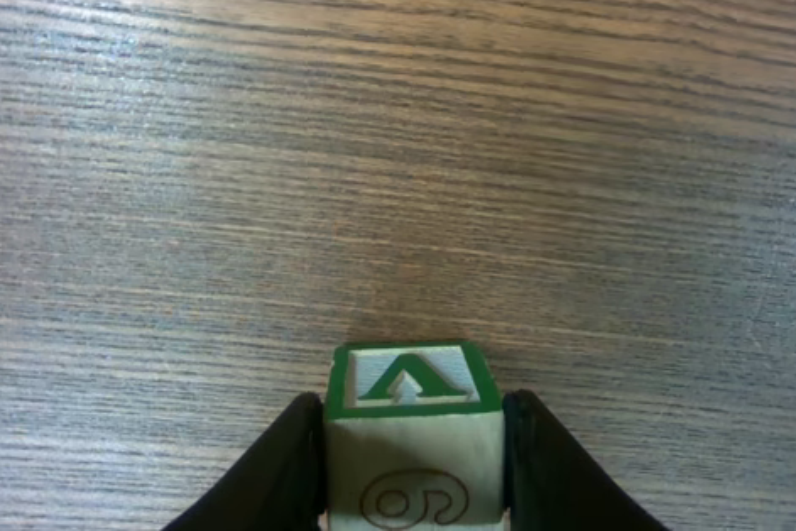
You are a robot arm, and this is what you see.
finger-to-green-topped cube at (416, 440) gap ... 1cm
